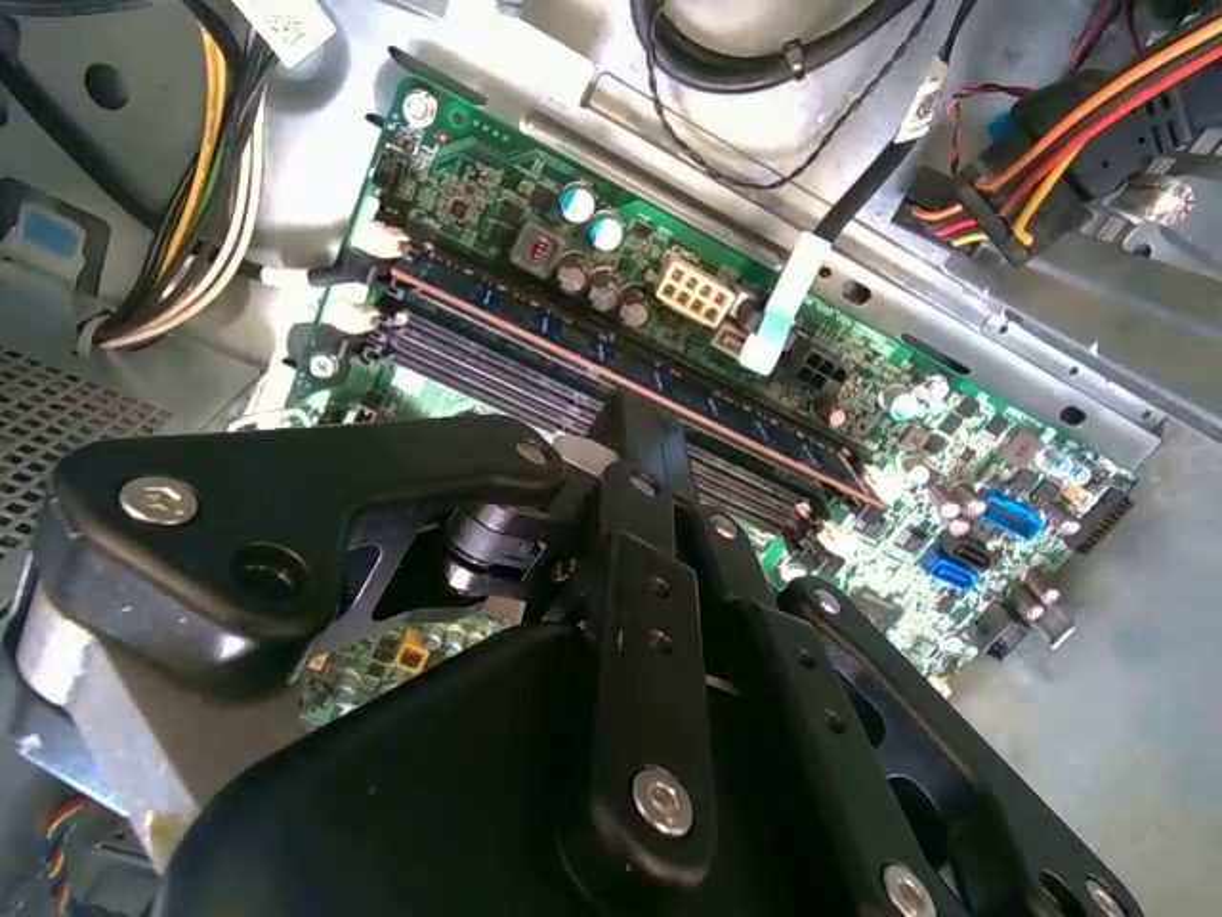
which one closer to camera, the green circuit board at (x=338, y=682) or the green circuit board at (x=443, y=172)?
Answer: The green circuit board at (x=443, y=172).
